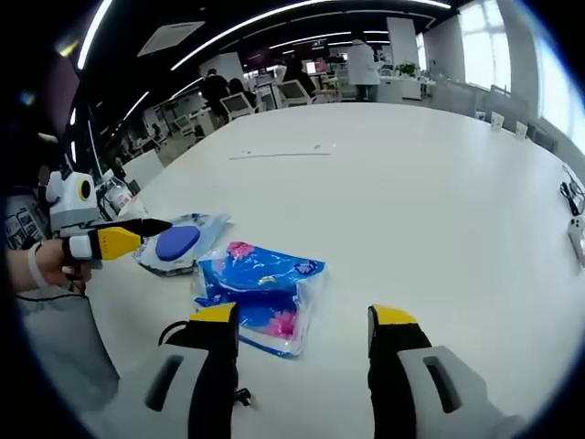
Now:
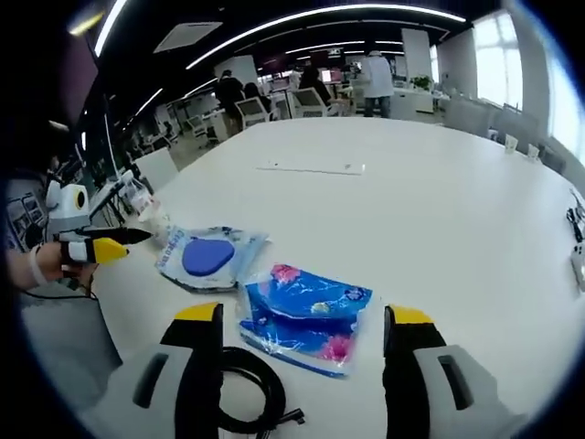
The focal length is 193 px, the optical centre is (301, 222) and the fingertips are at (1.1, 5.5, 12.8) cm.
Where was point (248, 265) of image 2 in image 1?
[209, 246]
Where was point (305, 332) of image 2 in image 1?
[253, 307]
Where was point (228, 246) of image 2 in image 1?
[194, 230]
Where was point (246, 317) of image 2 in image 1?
[201, 294]
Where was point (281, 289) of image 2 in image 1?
[236, 265]
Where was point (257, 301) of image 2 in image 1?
[210, 277]
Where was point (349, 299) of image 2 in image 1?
[299, 272]
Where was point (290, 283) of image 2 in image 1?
[243, 259]
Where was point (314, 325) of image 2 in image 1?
[259, 299]
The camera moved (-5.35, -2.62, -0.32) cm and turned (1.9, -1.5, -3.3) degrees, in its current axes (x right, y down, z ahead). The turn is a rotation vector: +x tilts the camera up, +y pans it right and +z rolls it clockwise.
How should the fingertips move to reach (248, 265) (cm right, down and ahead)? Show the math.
In image 1: (209, 246)
Lens distortion: too large to triangulate
Depth by eye ≈ 26.4 cm
Right of the camera ≈ -7.7 cm
Down from the camera ≈ 6.2 cm
Offset = (right, down, depth) − fingertips = (-7.7, 6.2, 26.4) − (1.1, 5.5, 12.8) = (-8.8, 0.7, 13.6) cm
If I closed now, would that point be between the fingertips? no
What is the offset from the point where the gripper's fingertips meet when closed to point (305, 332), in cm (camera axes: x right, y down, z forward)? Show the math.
In image 1: (253, 307)
Lens distortion: too large to triangulate
Depth by eye ≈ 17.8 cm
Right of the camera ≈ 0.4 cm
Down from the camera ≈ 11.5 cm
Offset = (right, down, depth) − fingertips = (0.4, 11.5, 17.8) − (1.1, 5.5, 12.8) = (-0.7, 6.0, 5.0) cm
If I closed now, would that point be between the fingertips? no
